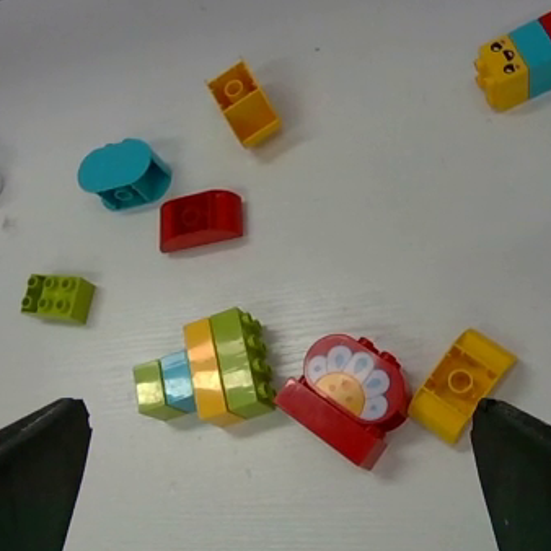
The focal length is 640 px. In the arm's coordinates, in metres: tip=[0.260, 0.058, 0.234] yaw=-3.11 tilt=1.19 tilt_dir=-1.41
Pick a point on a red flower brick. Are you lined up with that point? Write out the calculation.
Red flower brick: pixel (346, 400)
Spot straight below the gripper: (422, 483)
Offset right in the image ~ -0.035 m
Offset up in the image ~ 0.044 m
Image right, in the arm's axes = (cos(yaw), sin(yaw)) = (cos(-3.11), sin(-3.11)) = (-1.000, -0.032)
Image up, in the arm's axes = (-sin(yaw), cos(yaw)) = (0.032, -1.000)
Move = offset right * image right + offset up * image up = -0.035 * (-1.000, -0.032) + 0.044 * (0.032, -1.000) = (0.036, -0.043) m
New position = tip + move = (0.260, 0.058) + (0.036, -0.043) = (0.296, 0.015) m
Distance to move = sqrt(0.036**2 + (-0.043)**2) = 0.056 m
Lined up (within 0.02 m)? 0.056 >= 0.02, so no
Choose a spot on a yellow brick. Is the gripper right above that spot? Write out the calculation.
Yellow brick: pixel (462, 383)
Spot straight below the gripper: (422, 483)
Offset right in the image ~ 0.028 m
Offset up in the image ~ 0.052 m
Image right, in the arm's axes = (cos(yaw), sin(yaw)) = (cos(-3.11), sin(-3.11)) = (-1.000, -0.032)
Image up, in the arm's axes = (-sin(yaw), cos(yaw)) = (0.032, -1.000)
Move = offset right * image right + offset up * image up = 0.028 * (-1.000, -0.032) + 0.052 * (0.032, -1.000) = (-0.026, -0.053) m
New position = tip + move = (0.260, 0.058) + (-0.026, -0.053) = (0.234, 0.005) m
Distance to move = sqrt((-0.026)**2 + (-0.053)**2) = 0.059 m
Lined up (within 0.02 m)? 0.059 >= 0.02, so no
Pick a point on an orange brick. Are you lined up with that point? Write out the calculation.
Orange brick: pixel (246, 106)
Spot straight below the gripper: (422, 483)
Offset right in the image ~ -0.094 m
Offset up in the image ~ 0.249 m
Image right, in the arm's axes = (cos(yaw), sin(yaw)) = (cos(-3.11), sin(-3.11)) = (-1.000, -0.032)
Image up, in the arm's axes = (-sin(yaw), cos(yaw)) = (0.032, -1.000)
Move = offset right * image right + offset up * image up = -0.094 * (-1.000, -0.032) + 0.249 * (0.032, -1.000) = (0.102, -0.246) m
New position = tip + move = (0.260, 0.058) + (0.102, -0.246) = (0.362, -0.188) m
Distance to move = sqrt(0.102**2 + (-0.246)**2) = 0.266 m
Lined up (within 0.02 m)? 0.266 >= 0.02, so no
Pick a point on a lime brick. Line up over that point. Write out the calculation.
Lime brick: pixel (57, 299)
Spot straight below the gripper: (422, 483)
Offset right in the image ~ -0.248 m
Offset up in the image ~ 0.136 m
Image right, in the arm's axes = (cos(yaw), sin(yaw)) = (cos(-3.11), sin(-3.11)) = (-1.000, -0.032)
Image up, in the arm's axes = (-sin(yaw), cos(yaw)) = (0.032, -1.000)
Move = offset right * image right + offset up * image up = -0.248 * (-1.000, -0.032) + 0.136 * (0.032, -1.000) = (0.252, -0.128) m
New position = tip + move = (0.260, 0.058) + (0.252, -0.128) = (0.512, -0.070) m
Distance to move = sqrt(0.252**2 + (-0.128)**2) = 0.283 m
Lined up before moving (within 0.02 m)? 0.283 >= 0.02, so no
